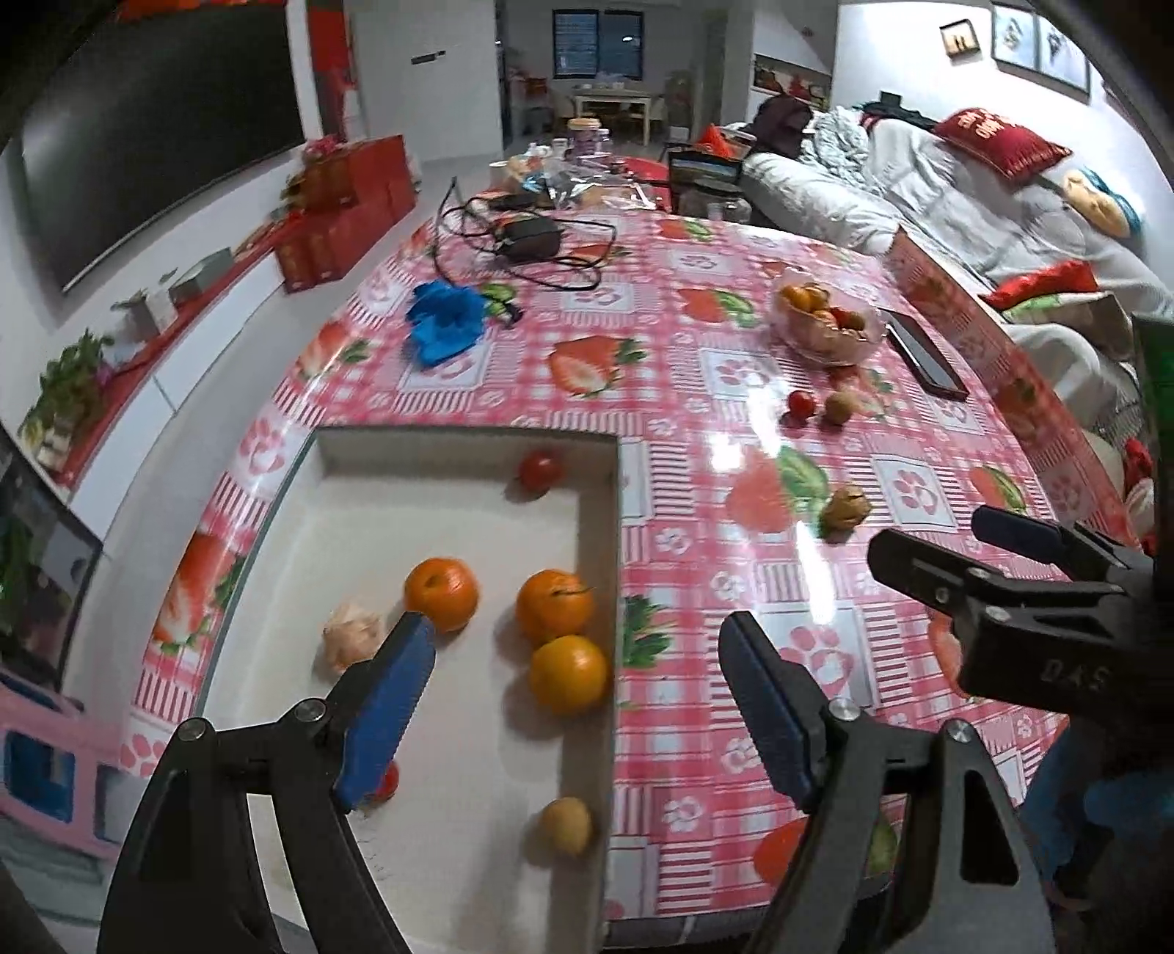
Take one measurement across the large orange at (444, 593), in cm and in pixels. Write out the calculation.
Actual size ≈ 3.5 cm
Endpoints: (413, 570), (472, 613)
Apparent size = √((472 - 413)² + (613 - 570)²) = 73 px
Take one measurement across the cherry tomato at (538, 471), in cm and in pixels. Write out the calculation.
Actual size ≈ 2.7 cm
Endpoints: (522, 486), (555, 456)
Apparent size = √((555 - 522)² + (486 - 456)²) = 45 px
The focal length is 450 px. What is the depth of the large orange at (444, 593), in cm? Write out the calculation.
Distance = focal length · actual size / apparent size = 450 · 3.5 / 73 = 21.6 cm
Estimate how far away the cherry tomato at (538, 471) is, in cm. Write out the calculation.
Distance = focal length · actual size / apparent size = 450 · 2.7 / 45 = 27.0 cm
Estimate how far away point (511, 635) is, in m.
0.221
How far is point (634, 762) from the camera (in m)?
0.184
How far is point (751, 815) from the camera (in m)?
0.162
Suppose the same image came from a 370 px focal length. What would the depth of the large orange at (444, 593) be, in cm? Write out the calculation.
Distance = focal length · actual size / apparent size = 370 · 3.5 / 73 = 17.7 cm
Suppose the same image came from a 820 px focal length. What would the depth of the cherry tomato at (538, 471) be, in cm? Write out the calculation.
Distance = focal length · actual size / apparent size = 820 · 2.7 / 45 = 49.2 cm
